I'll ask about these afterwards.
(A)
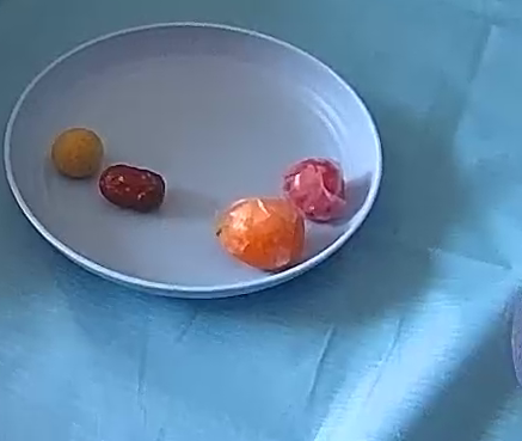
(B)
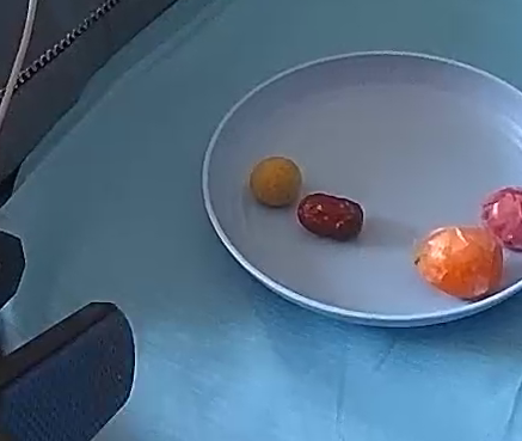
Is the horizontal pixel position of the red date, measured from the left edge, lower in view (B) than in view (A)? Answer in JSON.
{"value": "no"}
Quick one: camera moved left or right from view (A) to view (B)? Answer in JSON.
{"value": "left"}
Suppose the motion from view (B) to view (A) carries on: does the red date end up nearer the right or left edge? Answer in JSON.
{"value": "left"}
